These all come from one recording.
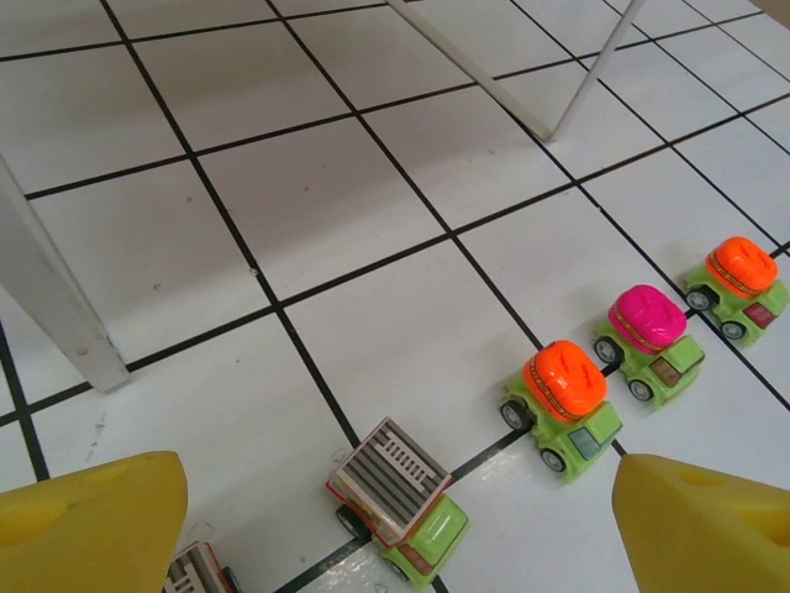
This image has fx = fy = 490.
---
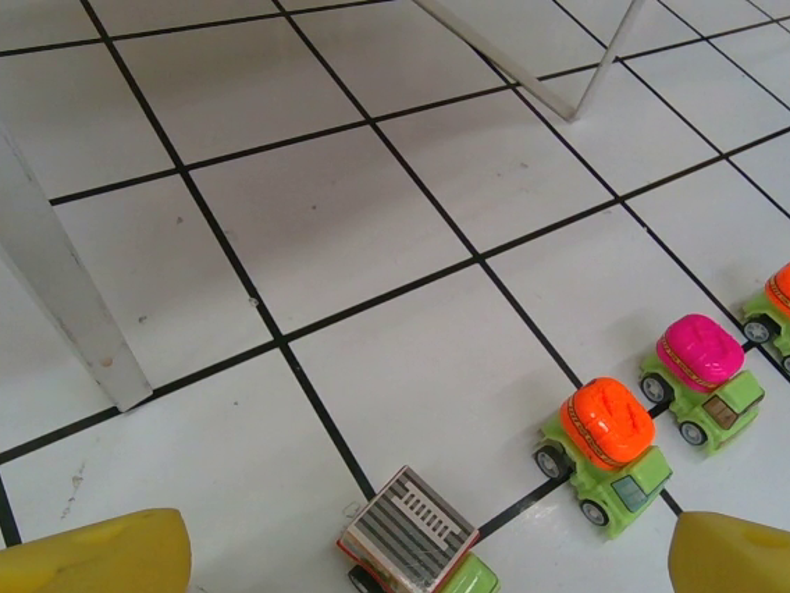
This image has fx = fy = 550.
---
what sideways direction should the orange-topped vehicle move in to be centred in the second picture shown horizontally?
left
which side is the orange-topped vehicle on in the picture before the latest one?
right
